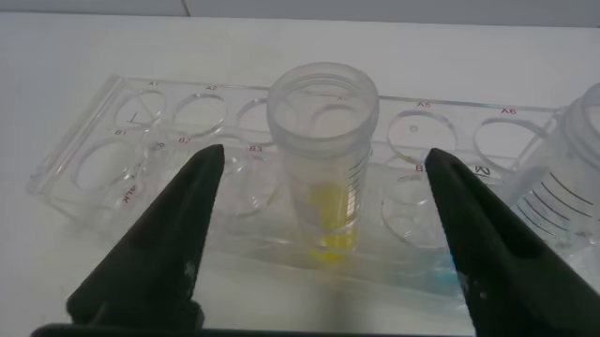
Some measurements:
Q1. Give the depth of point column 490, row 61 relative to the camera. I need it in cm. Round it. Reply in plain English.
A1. The distance from the camera to point column 490, row 61 is 26 centimeters.

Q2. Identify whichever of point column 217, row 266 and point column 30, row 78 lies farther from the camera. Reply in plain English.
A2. Between point column 217, row 266 and point column 30, row 78, the object deeper in the scene is point column 30, row 78.

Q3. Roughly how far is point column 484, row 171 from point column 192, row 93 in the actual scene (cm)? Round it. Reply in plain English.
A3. The distance from point column 484, row 171 to point column 192, row 93 is 24 centimeters.

